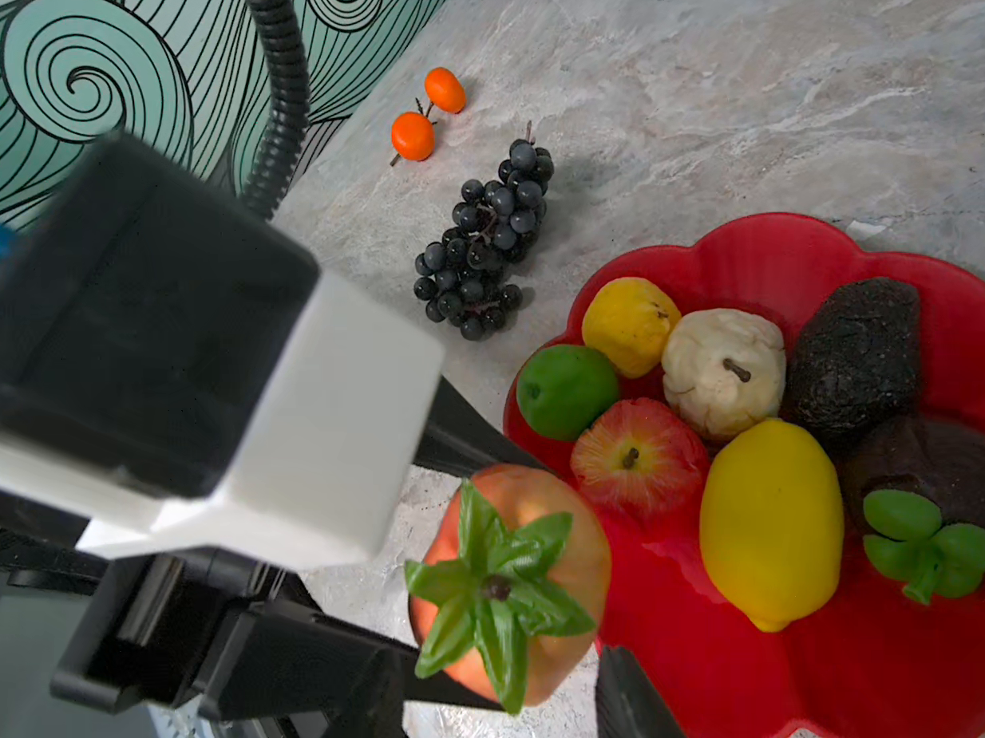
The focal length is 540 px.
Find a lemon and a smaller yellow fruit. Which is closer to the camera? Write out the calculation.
Lemon: at (772, 517), depth ≈ 23.7 cm
Smaller yellow fruit: at (628, 325), depth ≈ 30.6 cm
Depths: 23.7 < 30.6
Closer: lemon
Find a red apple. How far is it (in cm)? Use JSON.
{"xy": [636, 457], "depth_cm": 26.7}
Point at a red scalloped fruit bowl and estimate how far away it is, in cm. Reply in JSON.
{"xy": [872, 684], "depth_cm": 22.3}
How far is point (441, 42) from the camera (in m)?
0.651
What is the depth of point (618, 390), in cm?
30.9
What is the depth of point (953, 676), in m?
0.206
